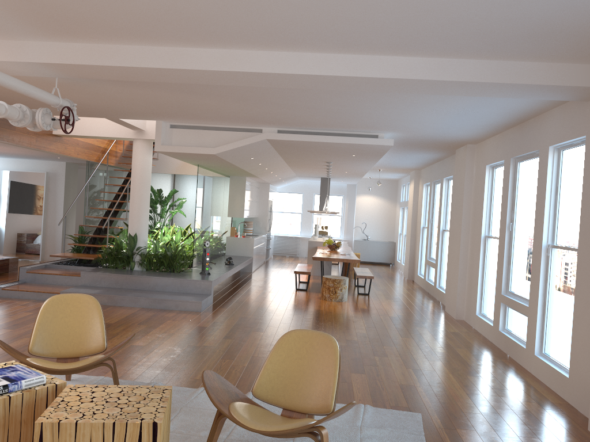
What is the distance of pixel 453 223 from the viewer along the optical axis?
8411mm

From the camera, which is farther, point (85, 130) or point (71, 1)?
point (85, 130)

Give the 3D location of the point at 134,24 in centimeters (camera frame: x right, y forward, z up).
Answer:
(-116, 369, 142)

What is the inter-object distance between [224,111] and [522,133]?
355 centimetres

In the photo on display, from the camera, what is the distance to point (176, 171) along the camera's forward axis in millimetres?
12871

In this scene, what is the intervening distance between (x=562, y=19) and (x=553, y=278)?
110 inches

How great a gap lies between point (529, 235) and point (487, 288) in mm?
1575

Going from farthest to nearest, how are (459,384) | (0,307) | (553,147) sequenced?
(0,307)
(553,147)
(459,384)

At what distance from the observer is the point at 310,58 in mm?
4100

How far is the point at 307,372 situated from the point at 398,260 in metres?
12.7

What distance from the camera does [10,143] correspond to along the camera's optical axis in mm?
7617

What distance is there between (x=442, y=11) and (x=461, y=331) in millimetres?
5046

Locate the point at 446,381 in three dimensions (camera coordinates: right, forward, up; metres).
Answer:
(1.43, 4.82, -1.52)

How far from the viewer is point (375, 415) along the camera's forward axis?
390 centimetres

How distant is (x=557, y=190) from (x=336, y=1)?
10.9 feet

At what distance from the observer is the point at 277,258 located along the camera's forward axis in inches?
631

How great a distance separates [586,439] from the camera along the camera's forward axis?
3696mm

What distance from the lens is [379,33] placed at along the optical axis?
141 inches

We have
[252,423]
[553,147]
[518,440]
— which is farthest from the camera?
[553,147]

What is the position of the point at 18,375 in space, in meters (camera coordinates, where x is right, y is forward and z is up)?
(-1.46, 2.70, -0.82)

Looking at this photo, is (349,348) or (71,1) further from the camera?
(349,348)

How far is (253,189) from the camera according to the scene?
1351 centimetres

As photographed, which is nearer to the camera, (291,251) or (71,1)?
(71,1)
